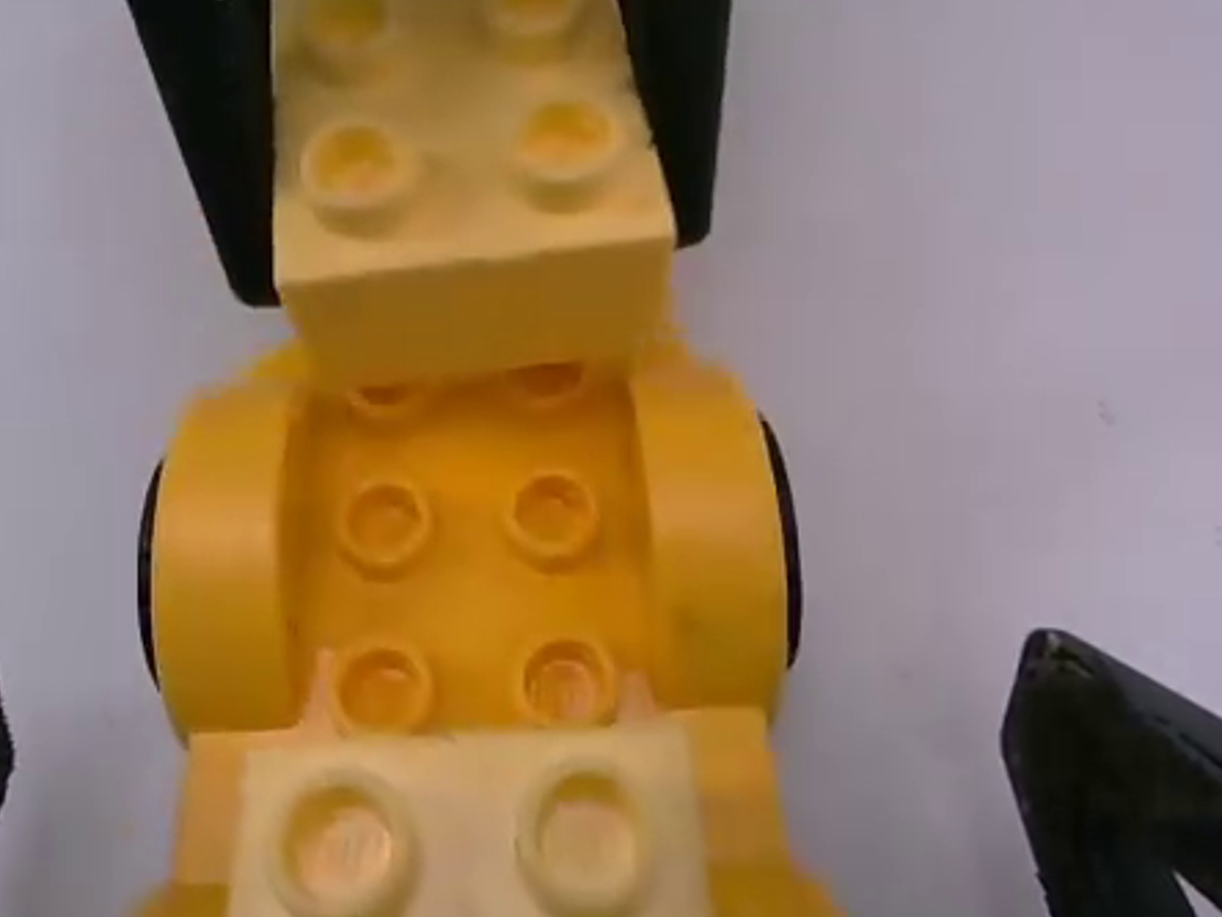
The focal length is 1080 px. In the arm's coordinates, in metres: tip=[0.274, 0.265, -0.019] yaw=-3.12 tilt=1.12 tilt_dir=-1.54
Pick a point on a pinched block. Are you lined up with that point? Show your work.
Pinched block: at (466, 97)
Where the gripper would land if lowered vertically: (501, 697)
Gap right in the image: about -0.002 m
Gap up in the image: about 0.039 m
Image right, in the arm's axes = (cos(yaw), sin(yaw)) = (cos(-3.12), sin(-3.12)) = (-1.000, -0.022)
Image up, in the arm's axes = (-sin(yaw), cos(yaw)) = (0.022, -1.000)
Move = gap right * image right + gap up * image up = -0.002 * (-1.000, -0.022) + 0.039 * (0.022, -1.000) = (0.003, -0.039) m
Target = tip + move = (0.274, 0.265) + (0.003, -0.039) = (0.277, 0.226) m
Length of the move = sqrt(0.003^2 + (-0.039)^2) = 0.039 m
Lined up (within 0.02 m)? 0.039 >= 0.02, so no
